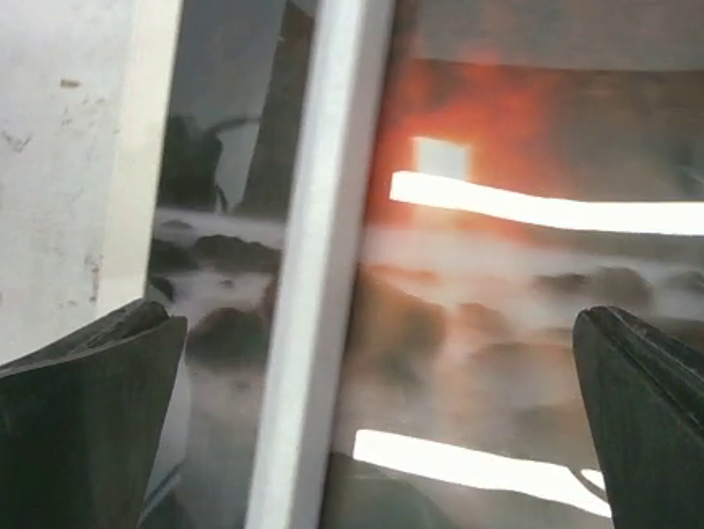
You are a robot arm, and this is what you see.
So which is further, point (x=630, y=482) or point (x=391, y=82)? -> point (x=391, y=82)
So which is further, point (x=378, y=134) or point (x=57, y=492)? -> point (x=378, y=134)
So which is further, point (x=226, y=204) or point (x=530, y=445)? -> point (x=226, y=204)
